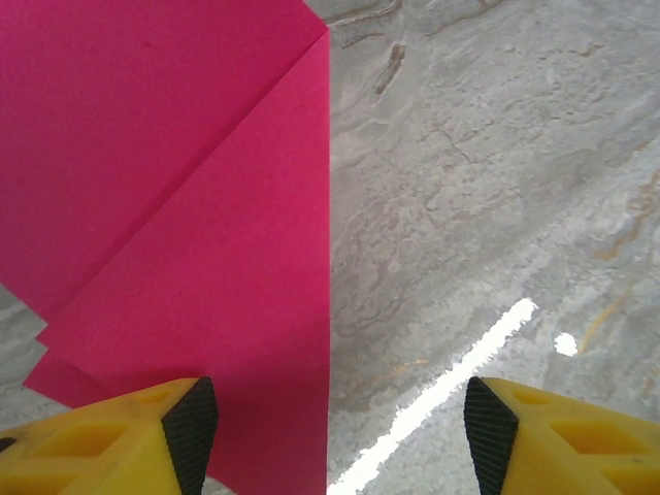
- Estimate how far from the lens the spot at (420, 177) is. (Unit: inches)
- 6.2 inches
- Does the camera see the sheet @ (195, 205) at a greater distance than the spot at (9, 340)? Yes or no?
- no
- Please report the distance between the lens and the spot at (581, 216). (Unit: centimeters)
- 16.5 centimeters
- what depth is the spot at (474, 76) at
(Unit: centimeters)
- 16.6 centimeters
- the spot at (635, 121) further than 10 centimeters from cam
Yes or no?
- yes
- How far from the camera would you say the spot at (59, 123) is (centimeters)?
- 9.3 centimeters
